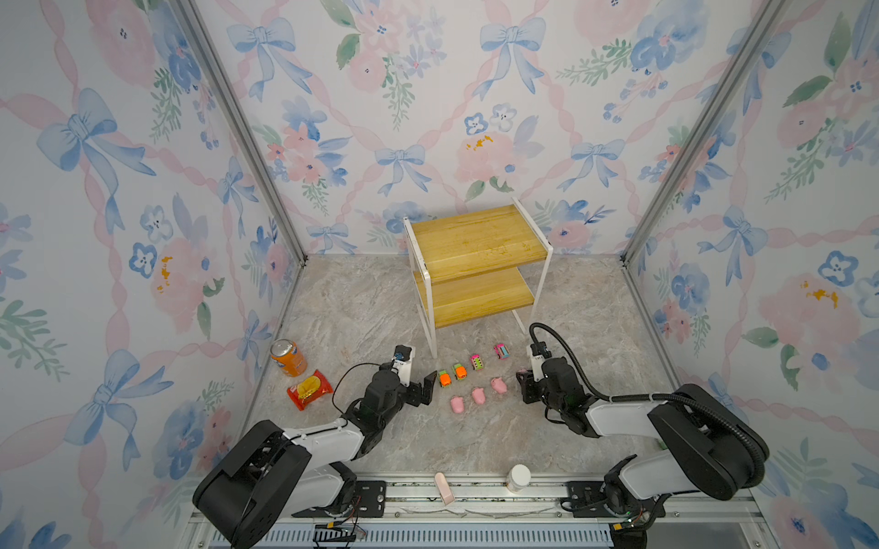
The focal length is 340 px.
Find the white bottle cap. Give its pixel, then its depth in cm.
(519, 477), 71.6 cm
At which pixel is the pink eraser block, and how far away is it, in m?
(439, 476), 0.757 m
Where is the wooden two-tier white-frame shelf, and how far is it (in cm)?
(465, 267), 74.8 cm
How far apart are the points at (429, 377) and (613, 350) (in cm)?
55.8
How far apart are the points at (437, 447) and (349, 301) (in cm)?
53.0
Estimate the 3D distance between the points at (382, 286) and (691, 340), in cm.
92.9
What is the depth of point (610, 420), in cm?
61.3
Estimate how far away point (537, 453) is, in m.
0.820
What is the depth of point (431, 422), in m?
0.869
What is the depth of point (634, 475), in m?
0.618
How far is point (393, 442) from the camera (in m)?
0.839
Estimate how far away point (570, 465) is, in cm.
80.4
